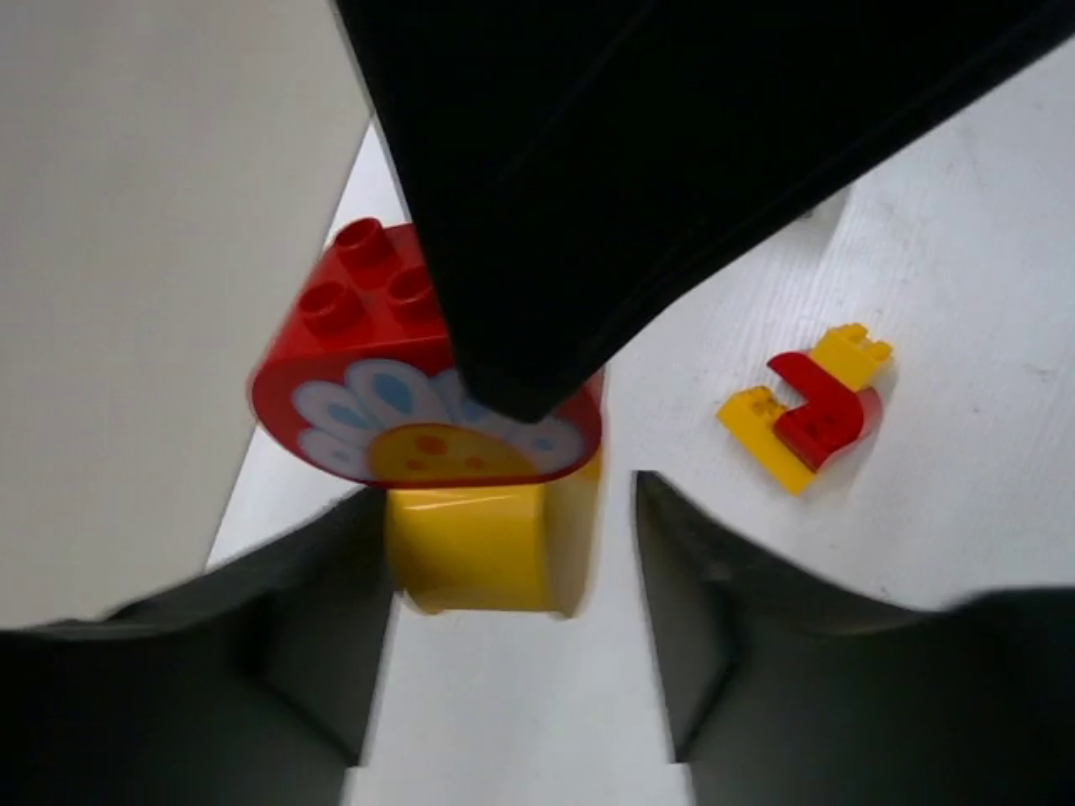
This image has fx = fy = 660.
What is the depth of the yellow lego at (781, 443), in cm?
35.9
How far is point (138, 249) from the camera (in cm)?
46.5
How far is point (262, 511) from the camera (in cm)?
58.0
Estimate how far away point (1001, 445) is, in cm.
33.9
